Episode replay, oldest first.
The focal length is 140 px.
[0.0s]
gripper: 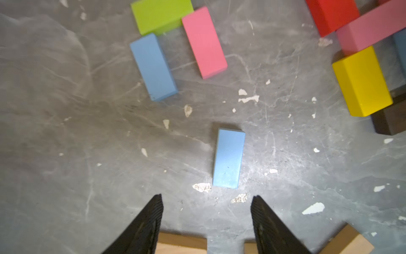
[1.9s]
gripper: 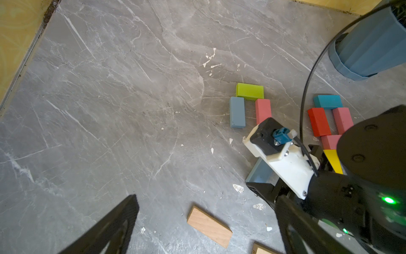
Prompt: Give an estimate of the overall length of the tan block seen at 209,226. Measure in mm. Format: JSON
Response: {"answer_mm": 79}

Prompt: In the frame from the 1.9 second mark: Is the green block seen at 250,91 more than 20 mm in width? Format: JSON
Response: {"answer": true}

